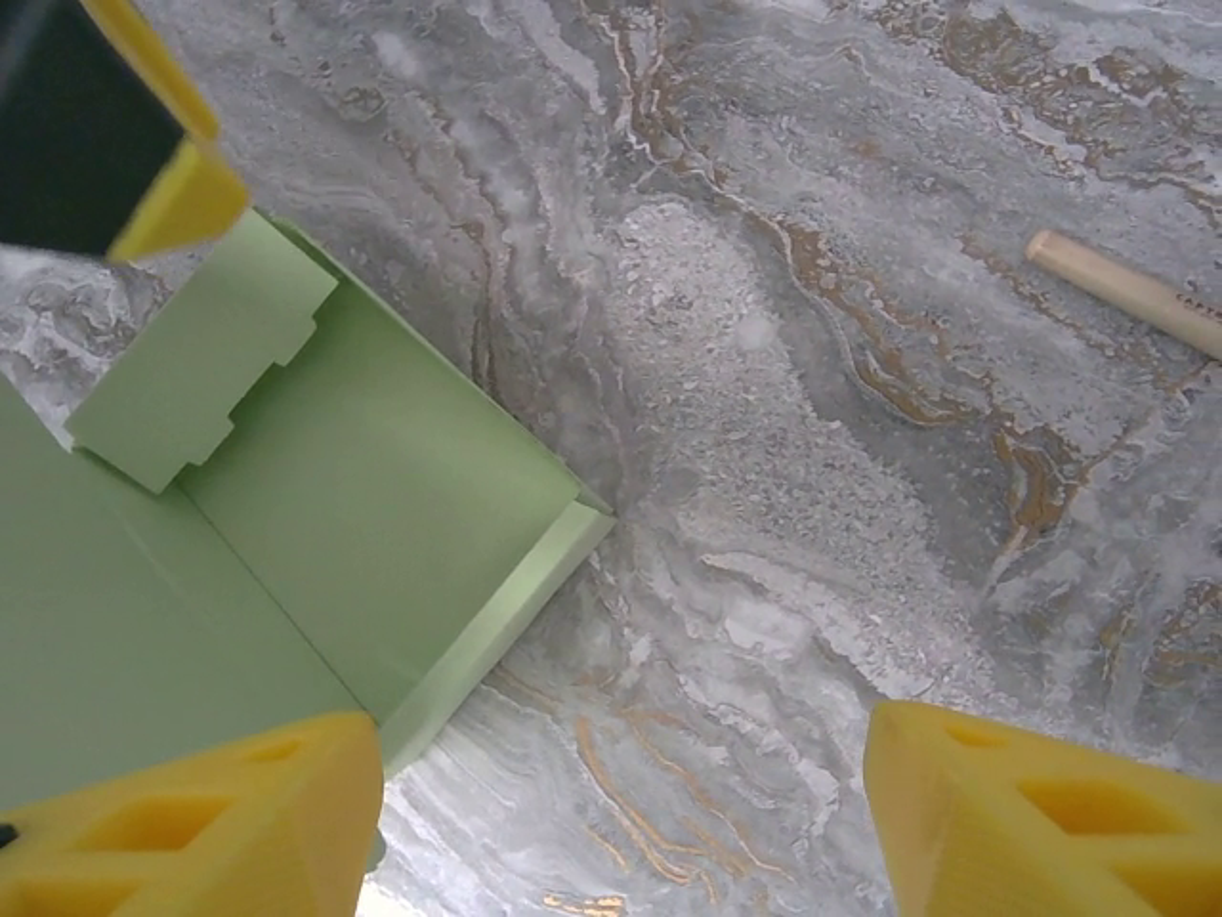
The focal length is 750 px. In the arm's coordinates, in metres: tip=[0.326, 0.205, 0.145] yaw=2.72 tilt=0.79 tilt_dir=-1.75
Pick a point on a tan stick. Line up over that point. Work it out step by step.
Tan stick: at (1190, 319)
Spot straight below the gripper: (727, 721)
Error right in the picture ≈ 0.135 m
Error up in the picture ≈ 0.102 m
Picture right, in the arm's axes = (cos(yaw), sin(yaw)) = (cos(2.72), sin(2.72)) = (-0.912, 0.409)
Picture up, in the arm's axes = (-sin(yaw), cos(yaw)) = (-0.409, -0.912)
Move = error right * picture right + error up * picture up = 0.135 * (-0.912, 0.409) + 0.102 * (-0.409, -0.912) = (-0.165, -0.038) m
Target = tip + move = (0.326, 0.205) + (-0.165, -0.038) = (0.161, 0.167) m
Distance to move = sqrt((-0.165)^2 + (-0.038)^2) = 0.169 m
Lined up already (within 0.02 m)? 0.169 >= 0.02, so no
